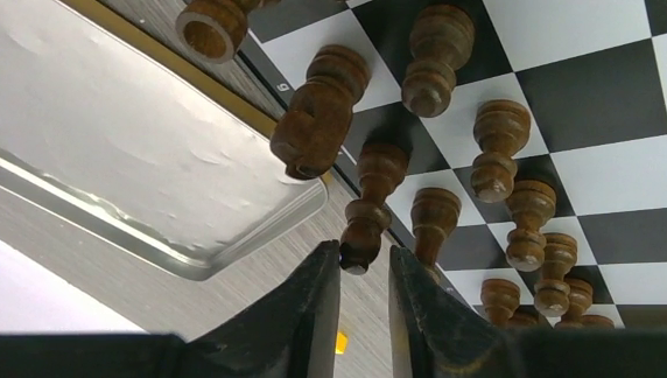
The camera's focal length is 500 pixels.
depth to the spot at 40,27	0.19 metres
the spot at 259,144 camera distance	0.21 metres
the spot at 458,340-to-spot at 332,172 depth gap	0.14 metres
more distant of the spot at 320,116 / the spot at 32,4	The spot at 32,4
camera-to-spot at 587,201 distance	0.15 metres
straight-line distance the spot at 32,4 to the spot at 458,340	0.19 metres
